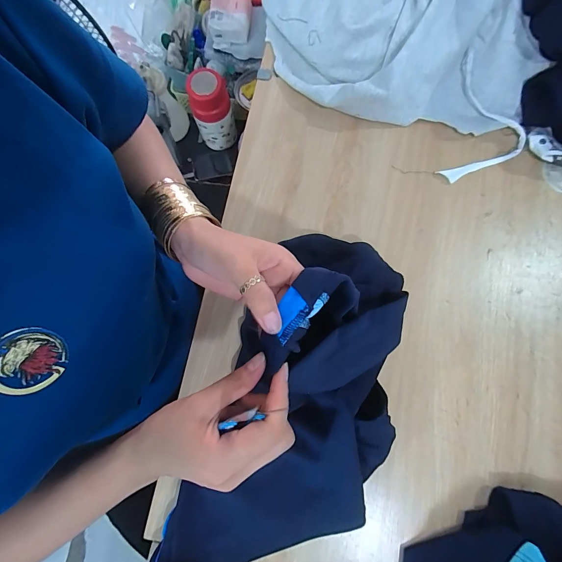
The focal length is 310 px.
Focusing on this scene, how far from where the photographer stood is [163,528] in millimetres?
373

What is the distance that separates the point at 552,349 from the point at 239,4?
0.961 metres

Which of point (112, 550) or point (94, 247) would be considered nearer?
point (94, 247)

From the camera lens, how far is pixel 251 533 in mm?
370

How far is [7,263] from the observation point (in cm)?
16.1

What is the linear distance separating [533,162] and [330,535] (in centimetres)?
59.5

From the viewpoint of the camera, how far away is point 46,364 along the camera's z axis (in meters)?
0.181

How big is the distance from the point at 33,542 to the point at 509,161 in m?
0.697

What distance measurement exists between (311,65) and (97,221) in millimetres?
470

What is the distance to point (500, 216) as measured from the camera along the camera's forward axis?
18.12 inches

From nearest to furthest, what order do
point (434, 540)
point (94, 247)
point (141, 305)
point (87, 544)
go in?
point (94, 247) → point (141, 305) → point (434, 540) → point (87, 544)

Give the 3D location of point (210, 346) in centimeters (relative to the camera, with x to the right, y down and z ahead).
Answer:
(-9.8, 9.0, 42.8)

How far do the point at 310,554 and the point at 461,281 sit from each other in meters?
0.404

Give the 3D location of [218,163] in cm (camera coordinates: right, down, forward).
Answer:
(-18.5, -35.1, 92.2)

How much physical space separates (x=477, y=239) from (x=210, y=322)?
1.328 ft

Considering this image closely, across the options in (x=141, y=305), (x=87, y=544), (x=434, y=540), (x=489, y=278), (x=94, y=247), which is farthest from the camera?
(x=87, y=544)

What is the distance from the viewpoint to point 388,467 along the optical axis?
1.289 feet

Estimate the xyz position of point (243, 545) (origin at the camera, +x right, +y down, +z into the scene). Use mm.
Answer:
(-45, 316, 371)

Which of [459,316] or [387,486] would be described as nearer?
[387,486]

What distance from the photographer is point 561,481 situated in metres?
0.387

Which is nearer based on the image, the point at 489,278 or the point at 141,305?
the point at 141,305

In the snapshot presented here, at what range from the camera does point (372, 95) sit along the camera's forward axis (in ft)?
1.429

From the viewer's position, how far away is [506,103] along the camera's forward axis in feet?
1.568
